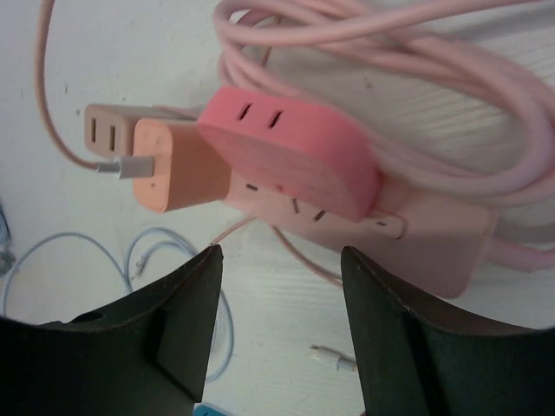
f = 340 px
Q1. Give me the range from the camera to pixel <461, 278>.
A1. 123 mm

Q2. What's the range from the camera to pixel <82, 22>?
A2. 282 mm

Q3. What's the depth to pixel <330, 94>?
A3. 180 mm

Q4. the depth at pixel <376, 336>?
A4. 91 mm

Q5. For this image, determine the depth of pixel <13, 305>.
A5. 475 mm

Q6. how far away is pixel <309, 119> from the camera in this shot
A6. 102 mm

